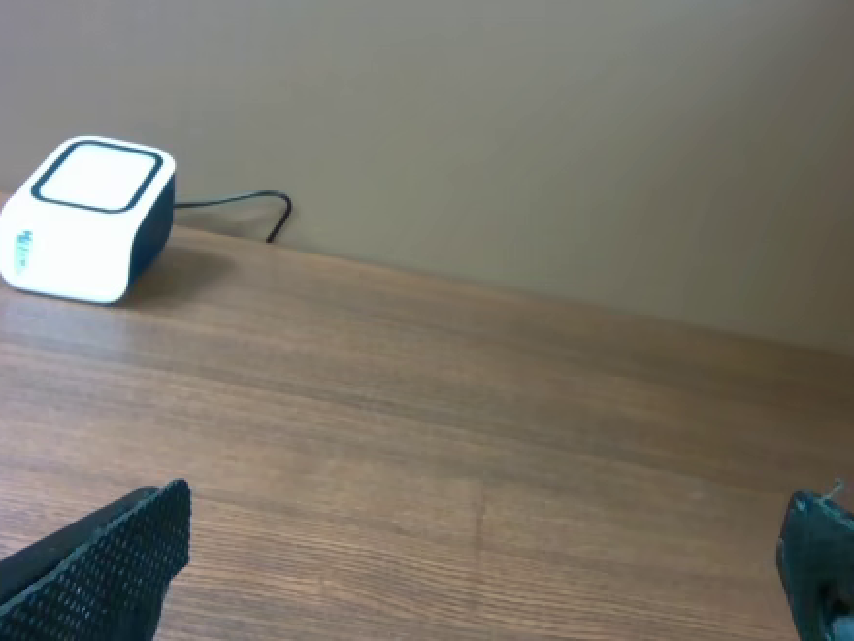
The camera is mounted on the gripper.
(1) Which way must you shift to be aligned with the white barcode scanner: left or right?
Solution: Left
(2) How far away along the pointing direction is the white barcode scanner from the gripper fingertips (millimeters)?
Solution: 345 mm
